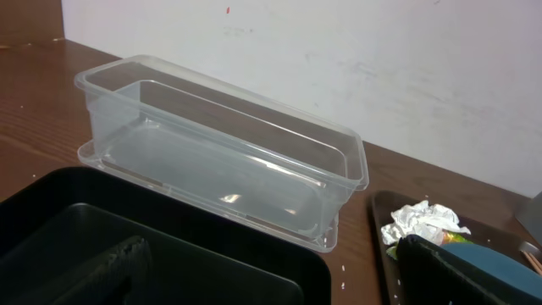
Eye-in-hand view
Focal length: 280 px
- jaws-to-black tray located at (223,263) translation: left 48 millimeters, then down 144 millimeters, then forward 123 millimeters
